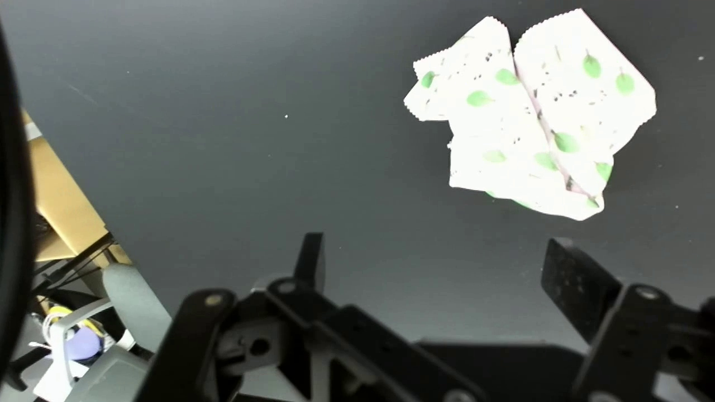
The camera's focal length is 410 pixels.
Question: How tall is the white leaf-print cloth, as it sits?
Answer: It's 7.4 centimeters tall.

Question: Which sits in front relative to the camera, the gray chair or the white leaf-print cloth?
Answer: The closer one is the white leaf-print cloth.

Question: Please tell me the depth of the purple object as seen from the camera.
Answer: It's 154.8 centimeters away.

